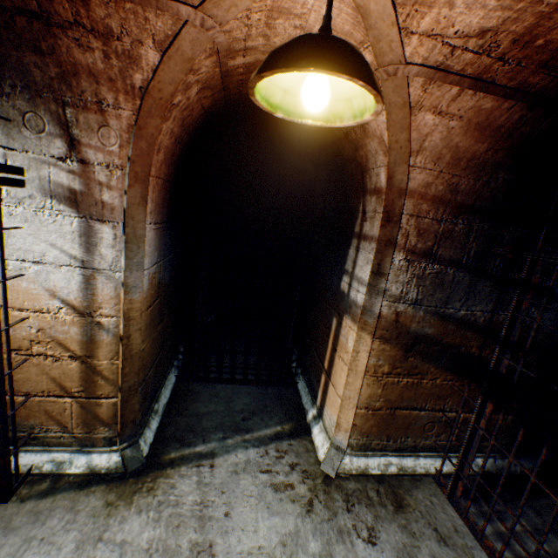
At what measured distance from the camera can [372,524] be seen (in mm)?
2094

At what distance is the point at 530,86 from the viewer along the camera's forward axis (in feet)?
4.86

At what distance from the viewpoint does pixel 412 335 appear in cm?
231

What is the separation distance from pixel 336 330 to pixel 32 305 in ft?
7.97

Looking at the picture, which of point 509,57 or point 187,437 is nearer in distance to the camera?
point 509,57

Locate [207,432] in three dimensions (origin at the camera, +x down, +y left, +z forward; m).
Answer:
(1.49, 0.69, 2.70)

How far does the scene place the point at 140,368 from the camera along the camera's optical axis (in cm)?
223

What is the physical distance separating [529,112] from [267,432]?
3.20 m

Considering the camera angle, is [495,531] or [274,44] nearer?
[274,44]

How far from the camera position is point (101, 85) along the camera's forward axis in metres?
1.52

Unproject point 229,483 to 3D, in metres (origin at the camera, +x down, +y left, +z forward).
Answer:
(1.64, 0.40, 2.24)

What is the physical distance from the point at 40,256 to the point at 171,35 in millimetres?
1524

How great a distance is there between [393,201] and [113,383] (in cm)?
247

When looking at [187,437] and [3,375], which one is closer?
[3,375]

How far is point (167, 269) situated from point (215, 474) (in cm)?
184

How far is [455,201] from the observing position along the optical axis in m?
2.04

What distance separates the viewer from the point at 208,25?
1314 millimetres

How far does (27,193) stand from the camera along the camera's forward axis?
171 centimetres

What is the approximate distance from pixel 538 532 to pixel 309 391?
2.15 metres

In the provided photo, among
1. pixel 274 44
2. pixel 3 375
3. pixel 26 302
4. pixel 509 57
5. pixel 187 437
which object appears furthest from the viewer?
pixel 187 437

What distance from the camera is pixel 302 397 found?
11.1ft

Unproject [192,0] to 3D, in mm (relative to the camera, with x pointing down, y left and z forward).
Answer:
(-1219, 380, 1221)

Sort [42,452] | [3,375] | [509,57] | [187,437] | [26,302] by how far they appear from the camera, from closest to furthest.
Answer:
1. [509,57]
2. [3,375]
3. [26,302]
4. [42,452]
5. [187,437]
